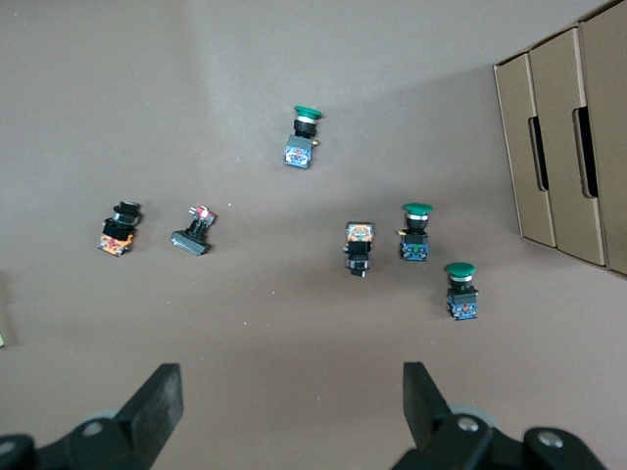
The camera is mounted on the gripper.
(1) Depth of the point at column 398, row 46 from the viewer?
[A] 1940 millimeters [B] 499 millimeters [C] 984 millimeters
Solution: B
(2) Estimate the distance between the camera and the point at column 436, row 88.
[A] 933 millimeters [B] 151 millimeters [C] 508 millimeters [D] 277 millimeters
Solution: C
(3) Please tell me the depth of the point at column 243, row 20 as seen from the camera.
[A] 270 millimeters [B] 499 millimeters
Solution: B
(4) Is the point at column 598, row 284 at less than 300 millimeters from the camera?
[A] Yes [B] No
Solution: B
